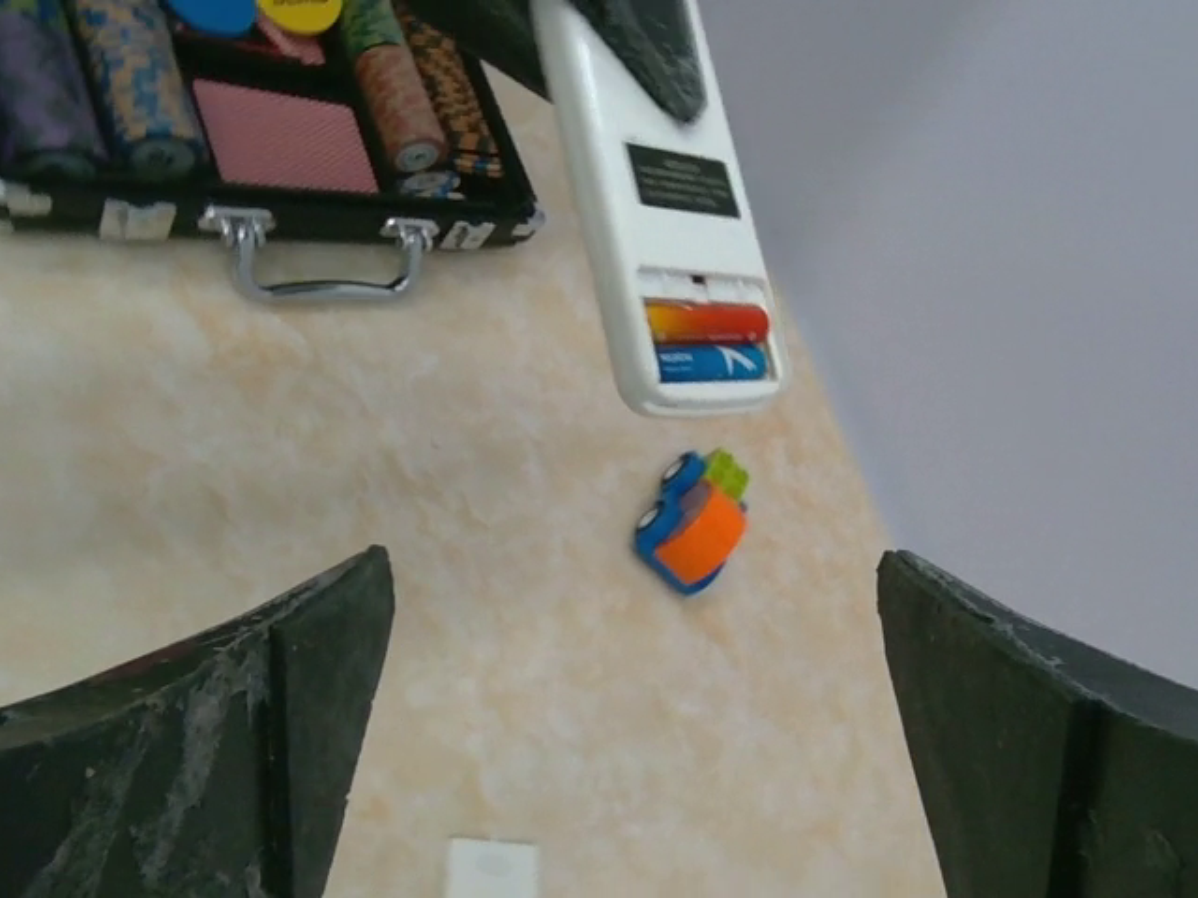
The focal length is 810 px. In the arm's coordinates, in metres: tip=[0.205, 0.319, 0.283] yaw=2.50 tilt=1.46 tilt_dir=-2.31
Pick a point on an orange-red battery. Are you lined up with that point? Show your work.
Orange-red battery: pixel (686, 322)
Spot straight below the gripper: (216, 779)
Offset right in the picture ≈ 0.019 m
Offset up in the picture ≈ 0.073 m
Picture right, in the arm's axes = (cos(yaw), sin(yaw)) = (cos(2.50), sin(2.50)) = (-0.801, 0.598)
Picture up, in the arm's axes = (-sin(yaw), cos(yaw)) = (-0.598, -0.801)
Move = offset right × picture right + offset up × picture up = 0.019 × (-0.801, 0.598) + 0.073 × (-0.598, -0.801) = (-0.059, -0.047) m
New position = tip + move = (0.205, 0.319) + (-0.059, -0.047) = (0.146, 0.272) m
Distance to move = √((-0.059)² + (-0.047)²) = 0.075 m
Lined up (within 0.02 m)? 0.075 ≥ 0.02, so no
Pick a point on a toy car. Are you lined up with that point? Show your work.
Toy car: pixel (691, 528)
Spot straight below the gripper: (216, 779)
Offset right in the picture ≈ 0.217 m
Offset up in the picture ≈ 0.163 m
Picture right, in the arm's axes = (cos(yaw), sin(yaw)) = (cos(2.50), sin(2.50)) = (-0.801, 0.598)
Picture up, in the arm's axes = (-sin(yaw), cos(yaw)) = (-0.598, -0.801)
Move = offset right × picture right + offset up × picture up = 0.217 × (-0.801, 0.598) + 0.163 × (-0.598, -0.801) = (-0.271, -0.001) m
New position = tip + move = (0.205, 0.319) + (-0.271, -0.001) = (-0.066, 0.318) m
Distance to move = √((-0.271)² + (-0.001)²) = 0.271 m
Lined up (within 0.02 m)? 0.271 ≥ 0.02, so no
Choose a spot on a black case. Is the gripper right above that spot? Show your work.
Black case: pixel (122, 210)
Spot straight below the gripper: (216, 779)
Offset right in the picture ≈ -0.109 m
Offset up in the picture ≈ 0.222 m
Picture right, in the arm's axes = (cos(yaw), sin(yaw)) = (cos(2.50), sin(2.50)) = (-0.801, 0.598)
Picture up, in the arm's axes = (-sin(yaw), cos(yaw)) = (-0.598, -0.801)
Move = offset right × picture right + offset up × picture up = -0.109 × (-0.801, 0.598) + 0.222 × (-0.598, -0.801) = (-0.045, -0.243) m
New position = tip + move = (0.205, 0.319) + (-0.045, -0.243) = (0.160, 0.076) m
Distance to move = √((-0.045)² + (-0.243)²) = 0.247 m
Lined up (within 0.02 m)? 0.247 ≥ 0.02, so no
